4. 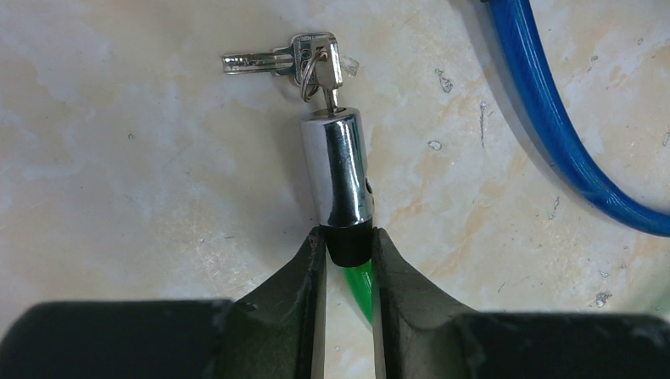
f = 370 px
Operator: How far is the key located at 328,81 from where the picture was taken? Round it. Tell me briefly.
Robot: Depth: 5 in.
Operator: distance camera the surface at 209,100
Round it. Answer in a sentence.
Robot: The camera is 5 in from the surface at 209,100.
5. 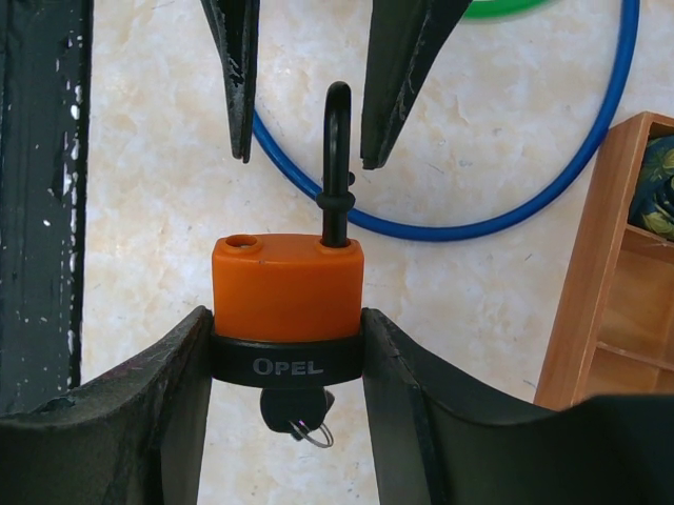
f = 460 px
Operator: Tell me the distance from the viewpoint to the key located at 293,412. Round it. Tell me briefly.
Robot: About 6 in from the camera.
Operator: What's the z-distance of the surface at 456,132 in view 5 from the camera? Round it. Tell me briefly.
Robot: Somewhere near 15 in.
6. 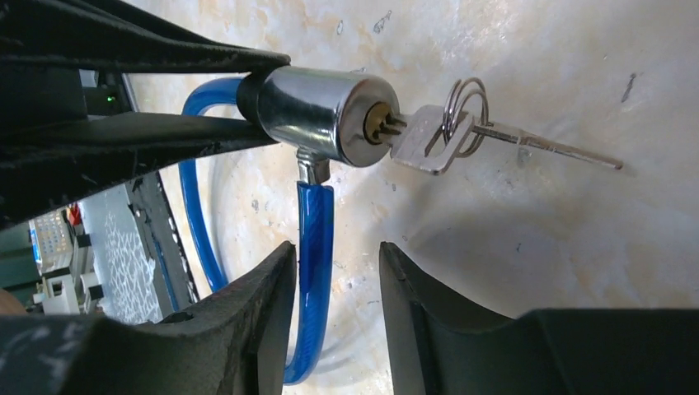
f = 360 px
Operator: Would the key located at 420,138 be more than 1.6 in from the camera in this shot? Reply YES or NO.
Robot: YES.
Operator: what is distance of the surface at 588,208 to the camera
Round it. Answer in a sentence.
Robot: It's about 4 in away.
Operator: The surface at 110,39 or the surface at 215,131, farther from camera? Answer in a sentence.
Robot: It would be the surface at 215,131.
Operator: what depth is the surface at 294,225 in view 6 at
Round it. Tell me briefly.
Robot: 8 in or so.
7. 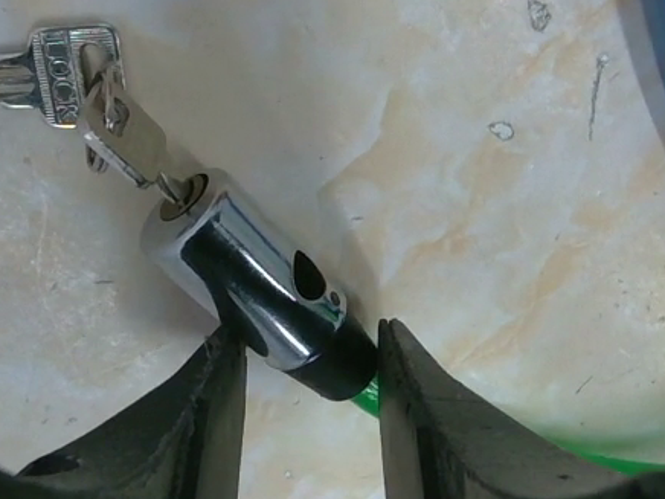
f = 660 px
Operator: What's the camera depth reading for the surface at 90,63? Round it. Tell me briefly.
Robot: About 5 in.
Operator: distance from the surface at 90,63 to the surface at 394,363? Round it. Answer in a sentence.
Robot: It's about 3 in.
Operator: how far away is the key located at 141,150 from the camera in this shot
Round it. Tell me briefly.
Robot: 5 in or so.
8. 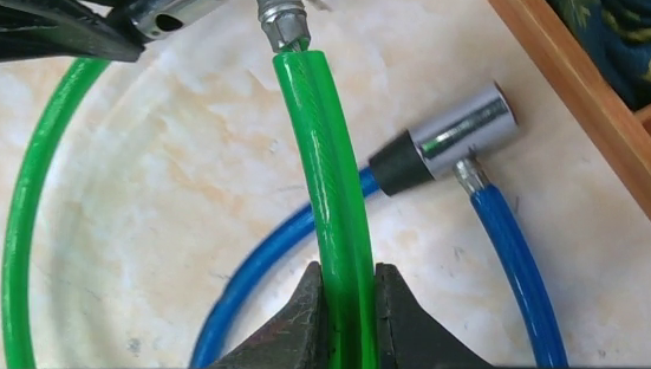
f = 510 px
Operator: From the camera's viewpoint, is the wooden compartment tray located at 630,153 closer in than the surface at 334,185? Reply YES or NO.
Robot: NO.
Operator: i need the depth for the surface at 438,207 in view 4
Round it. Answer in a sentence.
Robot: I'd estimate 6 in.
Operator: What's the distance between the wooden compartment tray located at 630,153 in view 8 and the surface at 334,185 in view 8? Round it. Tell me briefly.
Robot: 4 in
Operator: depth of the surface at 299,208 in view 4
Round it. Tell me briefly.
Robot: Approximately 6 in.
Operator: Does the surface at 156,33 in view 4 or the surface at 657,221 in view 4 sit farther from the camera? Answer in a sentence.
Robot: The surface at 657,221 in view 4 is farther.
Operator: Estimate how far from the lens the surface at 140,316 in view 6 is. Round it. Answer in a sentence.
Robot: Its depth is about 21 in.
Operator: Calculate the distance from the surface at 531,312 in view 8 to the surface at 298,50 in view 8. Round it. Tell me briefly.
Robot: Roughly 5 in in a straight line.
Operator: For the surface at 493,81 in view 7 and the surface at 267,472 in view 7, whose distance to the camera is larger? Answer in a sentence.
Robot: The surface at 267,472 in view 7 is deeper.
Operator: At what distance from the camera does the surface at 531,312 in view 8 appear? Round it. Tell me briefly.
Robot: Estimated at 7 in.
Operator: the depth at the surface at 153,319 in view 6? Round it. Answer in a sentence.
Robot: It's roughly 18 in from the lens.
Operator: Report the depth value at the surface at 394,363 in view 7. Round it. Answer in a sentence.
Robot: The camera is 5 in from the surface at 394,363 in view 7.
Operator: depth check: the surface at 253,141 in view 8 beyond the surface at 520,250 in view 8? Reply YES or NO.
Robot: YES.
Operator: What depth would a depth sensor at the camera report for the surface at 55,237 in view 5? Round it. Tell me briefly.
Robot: Depth: 14 in.
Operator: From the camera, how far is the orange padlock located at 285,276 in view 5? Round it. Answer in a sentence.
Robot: It's roughly 5 in from the lens.
